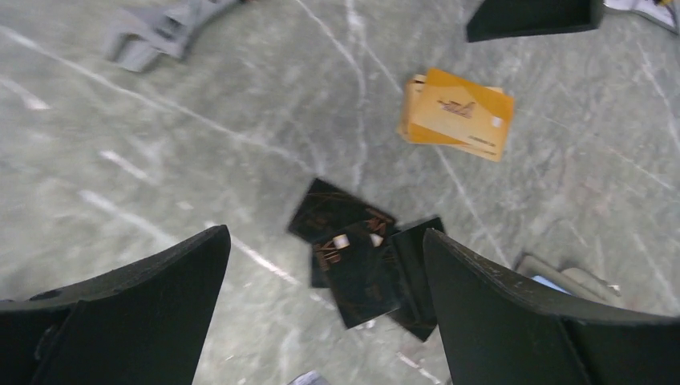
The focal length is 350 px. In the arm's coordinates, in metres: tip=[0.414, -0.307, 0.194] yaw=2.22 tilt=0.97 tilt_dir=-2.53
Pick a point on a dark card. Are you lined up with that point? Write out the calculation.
Dark card: pixel (348, 252)
Spot straight below the gripper: (324, 227)
Gap right in the picture ≈ 0.022 m
Gap up in the picture ≈ -0.022 m
Picture right, in the arm's axes = (cos(yaw), sin(yaw)) = (cos(2.22), sin(2.22)) = (-0.605, 0.797)
Picture up, in the arm's axes = (-sin(yaw), cos(yaw)) = (-0.797, -0.605)
Move = gap right × picture right + gap up × picture up = 0.022 × (-0.605, 0.797) + (-0.022) × (-0.797, -0.605) = (0.004, 0.031) m
Target = tip + move = (0.414, -0.307) + (0.004, 0.031) = (0.418, -0.276) m
Distance to move = √(0.004² + 0.031²) = 0.031 m
Lined up (within 0.02 m)? 0.031 ≥ 0.02, so no
